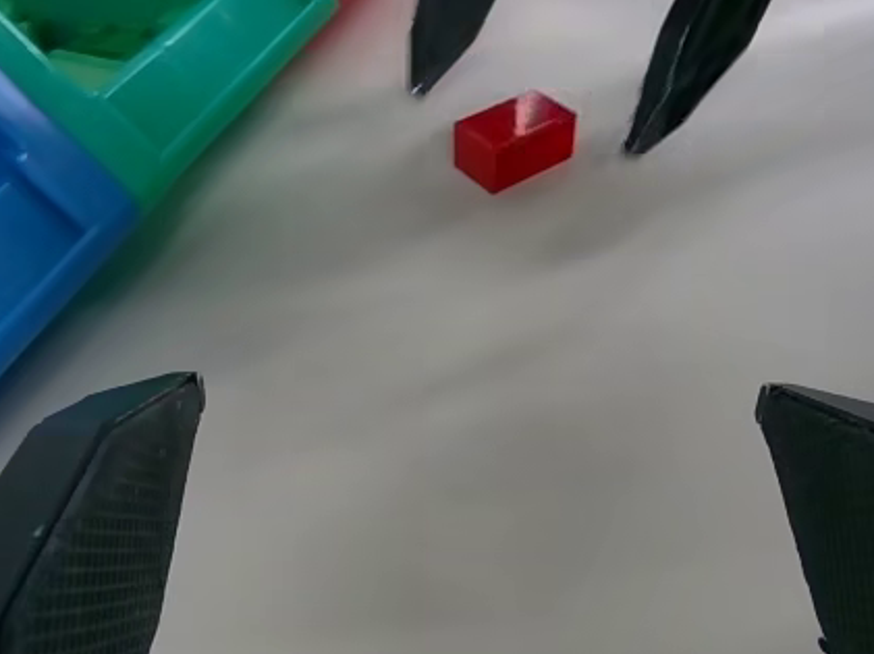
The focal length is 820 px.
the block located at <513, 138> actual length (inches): 1.5
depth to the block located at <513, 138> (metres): 0.231
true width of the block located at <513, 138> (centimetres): 2.4
